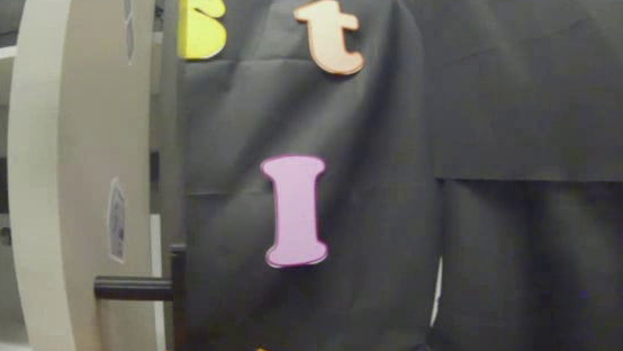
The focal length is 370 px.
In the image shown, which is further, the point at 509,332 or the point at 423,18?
the point at 423,18

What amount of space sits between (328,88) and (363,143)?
0.491 feet

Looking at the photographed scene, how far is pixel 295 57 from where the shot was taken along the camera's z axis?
747 mm

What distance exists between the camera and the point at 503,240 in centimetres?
71.7

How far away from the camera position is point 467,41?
76.0 centimetres

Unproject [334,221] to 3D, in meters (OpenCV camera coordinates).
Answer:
(0.049, 0.103, 0.767)

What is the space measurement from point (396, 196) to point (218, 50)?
20.00 inches

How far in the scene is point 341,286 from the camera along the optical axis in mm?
772

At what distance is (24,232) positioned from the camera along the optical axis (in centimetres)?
7.0

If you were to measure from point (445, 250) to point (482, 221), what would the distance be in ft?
0.47

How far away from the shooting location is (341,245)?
773 millimetres

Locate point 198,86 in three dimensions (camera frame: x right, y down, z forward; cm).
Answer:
(-20.3, -20.1, 67.2)

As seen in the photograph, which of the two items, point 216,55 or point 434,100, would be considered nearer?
point 216,55

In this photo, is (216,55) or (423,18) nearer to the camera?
(216,55)

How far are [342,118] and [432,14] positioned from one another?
1.434 feet

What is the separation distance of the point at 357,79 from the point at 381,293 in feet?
1.77

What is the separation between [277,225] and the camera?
0.71 metres

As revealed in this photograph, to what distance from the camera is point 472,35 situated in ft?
2.43

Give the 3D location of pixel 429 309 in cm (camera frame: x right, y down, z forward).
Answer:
(32.0, 35.9, 86.1)

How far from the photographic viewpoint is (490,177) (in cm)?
74.5

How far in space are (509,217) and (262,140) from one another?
0.54 metres
